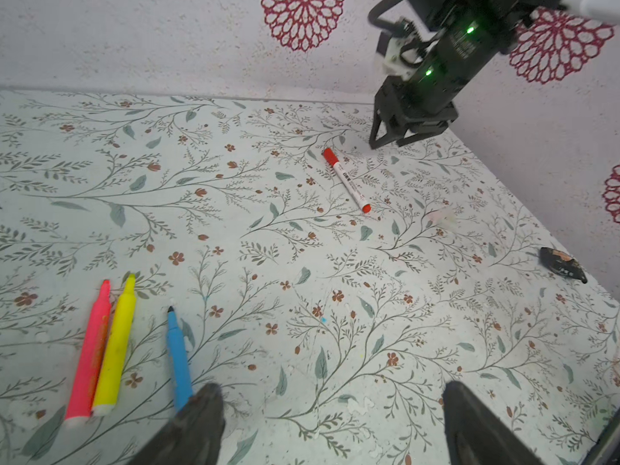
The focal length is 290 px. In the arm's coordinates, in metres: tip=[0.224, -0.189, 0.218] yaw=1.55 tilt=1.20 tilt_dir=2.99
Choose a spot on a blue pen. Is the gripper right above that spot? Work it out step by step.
Blue pen: pixel (173, 333)
Spot straight below the gripper: (257, 462)
Offset right in the image ≈ -0.095 m
Offset up in the image ≈ 0.092 m
Image right, in the arm's axes = (cos(yaw), sin(yaw)) = (cos(1.55), sin(1.55)) = (0.021, 1.000)
Image up, in the arm's axes = (-sin(yaw), cos(yaw)) = (-1.000, 0.021)
Move = offset right * image right + offset up * image up = -0.095 * (0.021, 1.000) + 0.092 * (-1.000, 0.021) = (-0.094, -0.093) m
New position = tip + move = (0.224, -0.189) + (-0.094, -0.093) = (0.130, -0.282) m
Length of the move = sqrt((-0.094)^2 + (-0.093)^2) = 0.132 m
Lined up (within 0.02 m)? 0.132 >= 0.02, so no
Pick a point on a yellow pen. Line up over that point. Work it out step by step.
Yellow pen: pixel (108, 386)
Spot straight below the gripper: (257, 462)
Offset right in the image ≈ -0.130 m
Offset up in the image ≈ 0.044 m
Image right, in the arm's axes = (cos(yaw), sin(yaw)) = (cos(1.55), sin(1.55)) = (0.021, 1.000)
Image up, in the arm's axes = (-sin(yaw), cos(yaw)) = (-1.000, 0.021)
Move = offset right * image right + offset up * image up = -0.130 * (0.021, 1.000) + 0.044 * (-1.000, 0.021) = (-0.047, -0.129) m
New position = tip + move = (0.224, -0.189) + (-0.047, -0.129) = (0.177, -0.318) m
Length of the move = sqrt((-0.047)^2 + (-0.129)^2) = 0.137 m
Already lined up (within 0.02 m)? 0.137 >= 0.02, so no
